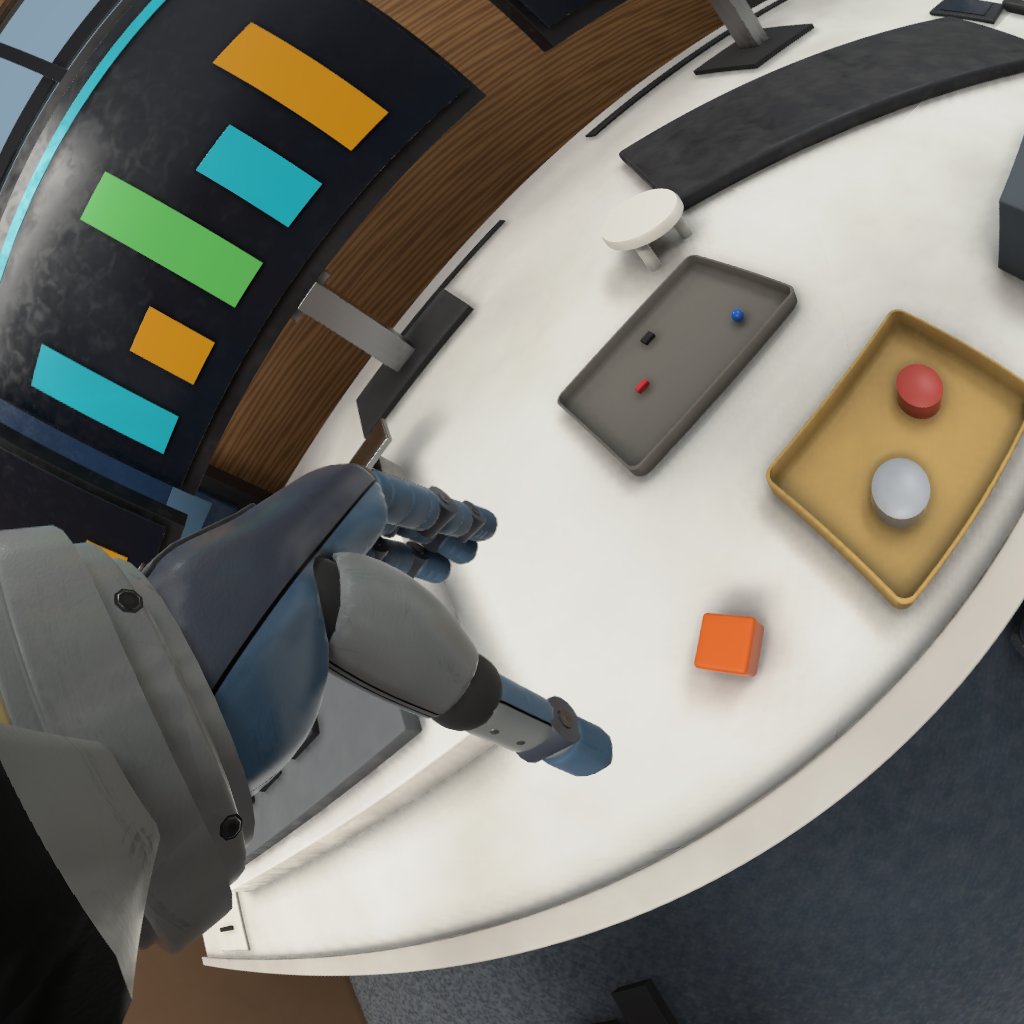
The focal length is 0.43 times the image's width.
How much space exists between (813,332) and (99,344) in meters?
0.977

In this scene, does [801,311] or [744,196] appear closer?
[801,311]

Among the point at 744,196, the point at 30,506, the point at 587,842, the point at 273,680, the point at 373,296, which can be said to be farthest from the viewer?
the point at 373,296

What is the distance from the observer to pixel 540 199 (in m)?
0.740

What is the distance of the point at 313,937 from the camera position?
0.389 meters

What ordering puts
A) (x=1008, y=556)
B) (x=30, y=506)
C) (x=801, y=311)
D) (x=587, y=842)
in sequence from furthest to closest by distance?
(x=30, y=506), (x=801, y=311), (x=587, y=842), (x=1008, y=556)

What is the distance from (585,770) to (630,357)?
0.388 meters

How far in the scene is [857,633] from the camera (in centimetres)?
20.1

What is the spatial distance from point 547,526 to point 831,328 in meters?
0.306

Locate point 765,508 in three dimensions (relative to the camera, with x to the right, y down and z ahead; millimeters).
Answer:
(174, -2, 273)

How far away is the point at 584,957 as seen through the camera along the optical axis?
29.43 inches

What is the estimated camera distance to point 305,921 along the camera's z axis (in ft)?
1.354

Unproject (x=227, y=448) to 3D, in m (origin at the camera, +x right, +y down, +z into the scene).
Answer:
(-1.093, -0.244, 1.459)

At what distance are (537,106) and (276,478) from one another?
173.5 cm

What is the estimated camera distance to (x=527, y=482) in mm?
447

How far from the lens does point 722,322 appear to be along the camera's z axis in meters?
0.347

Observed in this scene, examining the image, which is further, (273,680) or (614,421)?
(614,421)

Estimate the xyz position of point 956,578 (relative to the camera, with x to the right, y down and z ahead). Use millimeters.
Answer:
(259, 39, 165)

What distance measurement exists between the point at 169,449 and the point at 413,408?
0.486 m

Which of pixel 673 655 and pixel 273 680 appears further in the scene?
pixel 673 655

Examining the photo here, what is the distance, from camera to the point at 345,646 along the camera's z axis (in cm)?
7.3

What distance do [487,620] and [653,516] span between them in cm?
18.3

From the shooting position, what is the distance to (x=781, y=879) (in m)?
0.591
